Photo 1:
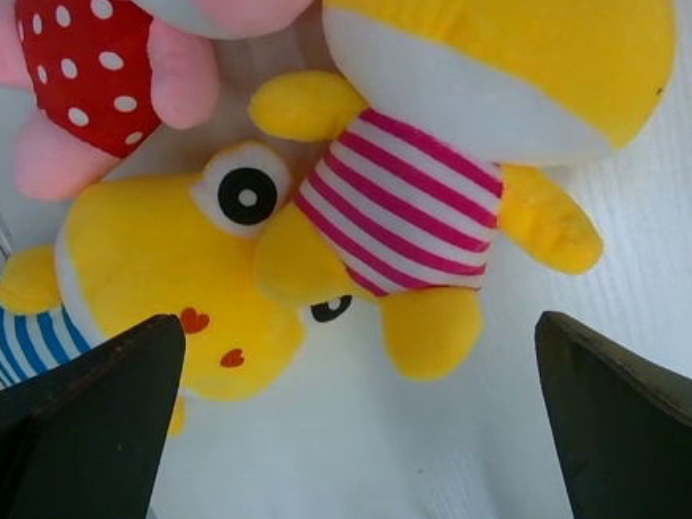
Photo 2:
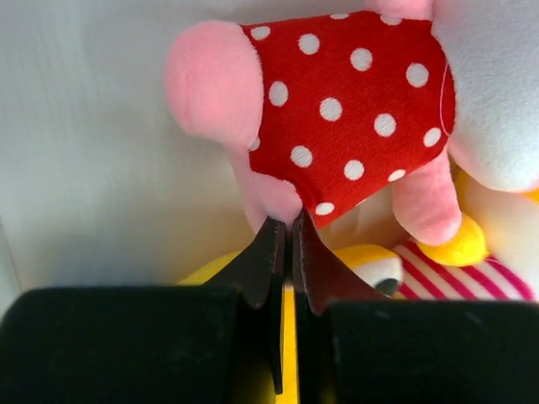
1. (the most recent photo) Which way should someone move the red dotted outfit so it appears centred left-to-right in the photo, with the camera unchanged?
left
